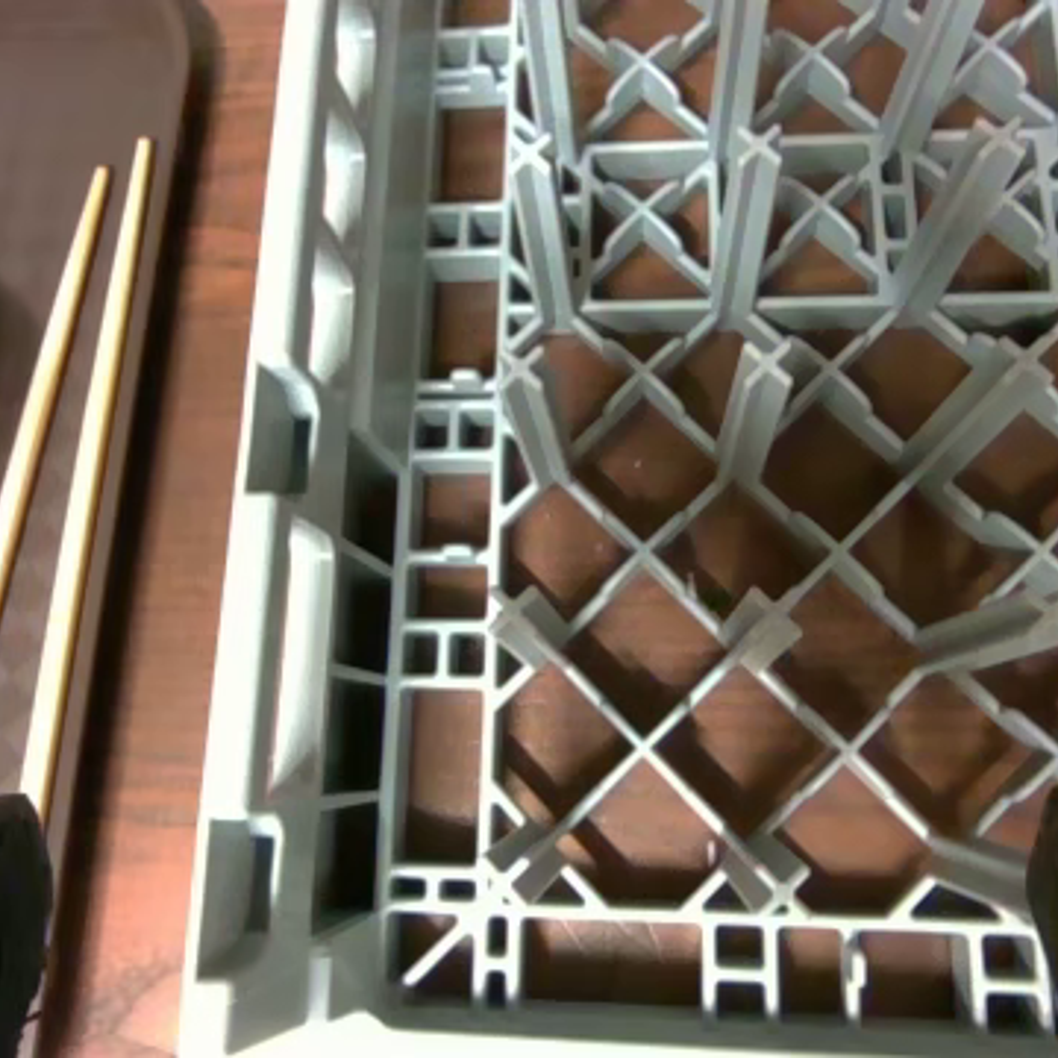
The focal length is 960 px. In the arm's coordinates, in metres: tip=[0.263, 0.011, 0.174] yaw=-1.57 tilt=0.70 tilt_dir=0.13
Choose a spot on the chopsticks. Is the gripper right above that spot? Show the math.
Chopsticks: pixel (77, 501)
Going straight down, the gripper lands at: (617, 819)
Error right in the image ≈ -0.169 m
Error up in the image ≈ 0.094 m
Image right, in the arm's axes = (cos(yaw), sin(yaw)) = (cos(-1.57), sin(-1.57)) = (0.001, -1.000)
Image up, in the arm's axes = (-sin(yaw), cos(yaw)) = (1.000, 0.001)
Move = error right × image right + error up × image up = -0.169 × (0.001, -1.000) + 0.094 × (1.000, 0.001) = (0.094, 0.169) m
New position = tip + move = (0.263, 0.011) + (0.094, 0.169) = (0.357, 0.180) m
Length of the move = √(0.094² + 0.169²) = 0.193 m
Lined up (within 0.02 m)? 0.193 ≥ 0.02, so no
